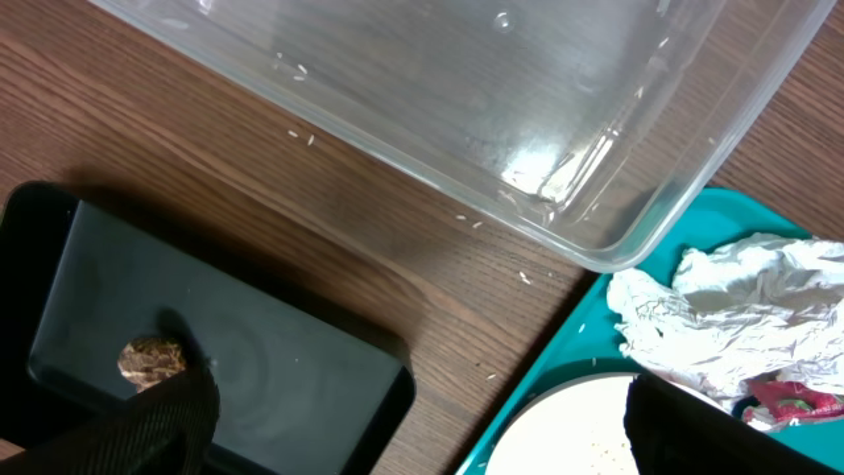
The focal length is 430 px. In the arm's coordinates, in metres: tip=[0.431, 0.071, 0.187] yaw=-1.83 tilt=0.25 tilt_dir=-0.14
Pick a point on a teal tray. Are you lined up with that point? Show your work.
Teal tray: at (725, 217)
Where the gripper would land: (430, 229)
Offset right in the image ≈ 0.184 m
Offset up in the image ≈ 0.013 m
Image right, in the arm's axes = (cos(yaw), sin(yaw)) = (cos(-1.83), sin(-1.83)) = (-0.256, -0.967)
Image up, in the arm's axes = (-sin(yaw), cos(yaw)) = (0.967, -0.256)
Move = offset right * image right + offset up * image up = 0.184 * (-0.256, -0.967) + 0.013 * (0.967, -0.256) = (-0.035, -0.181) m
Target = tip + move = (0.431, 0.071) + (-0.035, -0.181) = (0.396, -0.110) m
Length of the move = sqrt((-0.035)^2 + (-0.181)^2) = 0.184 m
Lined up (within 0.02 m)? 0.184 >= 0.02, so no
